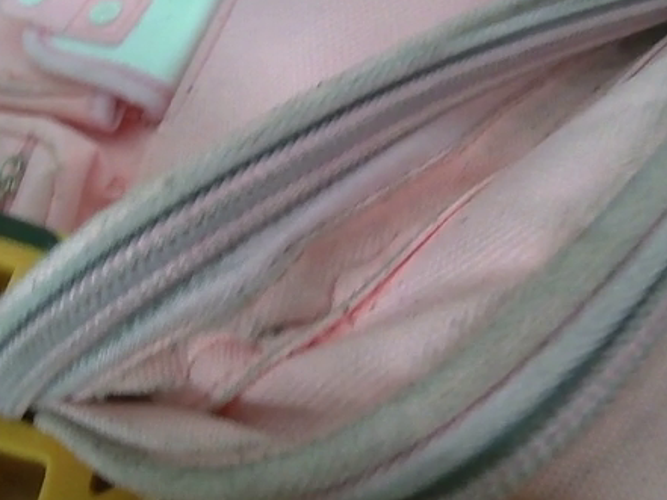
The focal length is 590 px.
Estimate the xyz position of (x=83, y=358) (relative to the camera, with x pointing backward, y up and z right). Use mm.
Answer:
(-76, -14, -32)

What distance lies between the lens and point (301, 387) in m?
0.069

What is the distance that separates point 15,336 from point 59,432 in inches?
0.56

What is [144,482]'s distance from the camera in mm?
69

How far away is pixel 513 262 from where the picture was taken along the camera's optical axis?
0.223 feet

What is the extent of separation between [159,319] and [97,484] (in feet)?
0.087

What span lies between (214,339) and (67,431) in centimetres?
2.3

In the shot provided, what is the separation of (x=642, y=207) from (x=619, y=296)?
1.1 centimetres

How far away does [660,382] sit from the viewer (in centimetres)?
6.9

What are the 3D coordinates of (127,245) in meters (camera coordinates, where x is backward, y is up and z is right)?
(-0.069, 0.000, -0.024)

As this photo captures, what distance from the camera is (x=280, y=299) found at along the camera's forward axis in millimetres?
76

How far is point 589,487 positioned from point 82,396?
0.214 feet

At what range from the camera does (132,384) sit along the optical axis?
0.076 metres

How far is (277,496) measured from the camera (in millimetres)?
60

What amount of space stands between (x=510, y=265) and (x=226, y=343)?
0.119 feet

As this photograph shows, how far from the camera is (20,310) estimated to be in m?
0.072

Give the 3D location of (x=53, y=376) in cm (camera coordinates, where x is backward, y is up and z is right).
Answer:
(-7.7, -1.7, -3.7)

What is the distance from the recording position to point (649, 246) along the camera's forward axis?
0.065m
